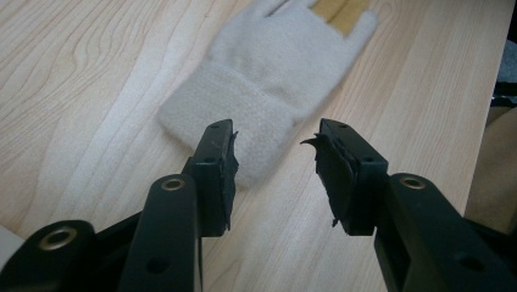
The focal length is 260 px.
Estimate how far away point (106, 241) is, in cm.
6.7
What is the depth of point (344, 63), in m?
0.192
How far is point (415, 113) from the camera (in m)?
0.203
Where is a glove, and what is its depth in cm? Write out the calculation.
Pixel: (278, 59)
Edges: (219, 32), (316, 108)
Apparent size = sqrt((316 - 219)^2 + (108 - 32)^2) = 123 px
Real size ≈ 8.3 cm
Distance from the camera = focal length * real size / apparent size = 260 * 8.3 / 123 = 17.5 cm
